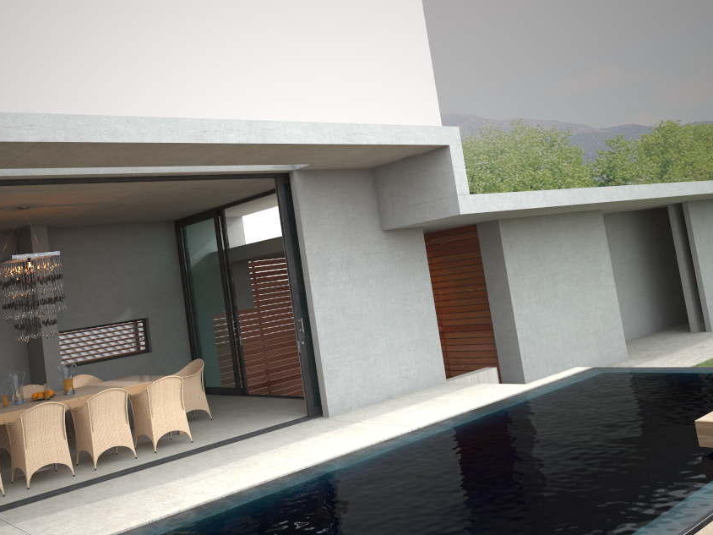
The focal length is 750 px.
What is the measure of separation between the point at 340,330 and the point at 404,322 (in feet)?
4.00

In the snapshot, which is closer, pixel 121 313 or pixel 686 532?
pixel 686 532

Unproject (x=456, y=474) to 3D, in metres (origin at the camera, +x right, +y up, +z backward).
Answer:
(0.84, -1.74, -6.49)

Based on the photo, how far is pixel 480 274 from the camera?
13377 mm

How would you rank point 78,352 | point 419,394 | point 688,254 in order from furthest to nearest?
1. point 688,254
2. point 78,352
3. point 419,394

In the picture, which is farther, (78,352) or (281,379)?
(281,379)

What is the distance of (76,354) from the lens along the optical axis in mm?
12679

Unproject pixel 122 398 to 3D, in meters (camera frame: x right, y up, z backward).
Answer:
(-2.74, -1.53, -8.78)

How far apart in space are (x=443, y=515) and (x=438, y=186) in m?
5.27

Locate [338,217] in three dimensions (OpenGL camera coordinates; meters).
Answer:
(-0.25, 0.69, -10.29)

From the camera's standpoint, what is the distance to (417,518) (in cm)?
551

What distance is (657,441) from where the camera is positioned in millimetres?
6643

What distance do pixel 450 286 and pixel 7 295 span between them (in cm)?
767

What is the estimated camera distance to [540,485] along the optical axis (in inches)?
232

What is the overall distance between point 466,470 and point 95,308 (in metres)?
8.33

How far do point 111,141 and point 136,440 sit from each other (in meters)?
4.31

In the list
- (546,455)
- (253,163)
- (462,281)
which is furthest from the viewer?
(462,281)

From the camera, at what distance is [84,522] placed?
6.55 metres

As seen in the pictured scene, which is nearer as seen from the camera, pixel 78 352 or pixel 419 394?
pixel 419 394

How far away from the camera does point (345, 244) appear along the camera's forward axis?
10338mm

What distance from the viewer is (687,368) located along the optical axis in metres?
9.85

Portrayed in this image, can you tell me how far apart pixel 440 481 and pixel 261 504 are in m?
1.51

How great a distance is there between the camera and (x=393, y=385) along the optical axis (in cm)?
1064
